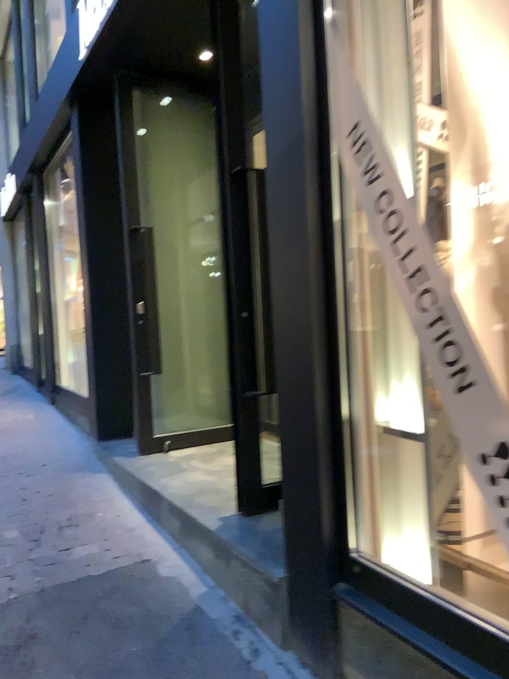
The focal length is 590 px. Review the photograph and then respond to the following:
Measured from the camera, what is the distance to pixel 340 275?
182cm

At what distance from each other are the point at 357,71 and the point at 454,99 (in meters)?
0.70

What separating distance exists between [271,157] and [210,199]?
8.45ft

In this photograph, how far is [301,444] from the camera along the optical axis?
1.89m

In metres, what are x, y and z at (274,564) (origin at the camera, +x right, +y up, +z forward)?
(0.07, -0.78, 2.08)

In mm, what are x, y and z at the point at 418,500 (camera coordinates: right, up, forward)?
(840, -821, 3040)

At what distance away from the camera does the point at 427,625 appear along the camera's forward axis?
5.00 feet

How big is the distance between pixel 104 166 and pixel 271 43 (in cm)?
289

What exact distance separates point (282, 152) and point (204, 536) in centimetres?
164

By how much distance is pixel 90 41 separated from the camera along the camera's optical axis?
357 cm

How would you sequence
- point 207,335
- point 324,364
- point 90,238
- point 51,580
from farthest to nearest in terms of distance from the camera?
point 90,238
point 207,335
point 51,580
point 324,364

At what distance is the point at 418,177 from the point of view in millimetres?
2364

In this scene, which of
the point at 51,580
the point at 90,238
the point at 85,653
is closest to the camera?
the point at 85,653

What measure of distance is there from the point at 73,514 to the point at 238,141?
2.19 m

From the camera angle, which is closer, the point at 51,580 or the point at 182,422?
the point at 51,580

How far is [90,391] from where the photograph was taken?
15.3ft

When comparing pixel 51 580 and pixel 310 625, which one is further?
pixel 51 580

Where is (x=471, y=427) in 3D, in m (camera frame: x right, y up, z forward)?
(0.50, -0.20, 1.37)

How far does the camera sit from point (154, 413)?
4319mm

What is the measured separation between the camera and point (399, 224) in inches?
62.4

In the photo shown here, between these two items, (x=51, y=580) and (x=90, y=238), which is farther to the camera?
(x=90, y=238)

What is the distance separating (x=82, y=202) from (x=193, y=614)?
11.4 ft

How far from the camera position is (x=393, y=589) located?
5.35ft
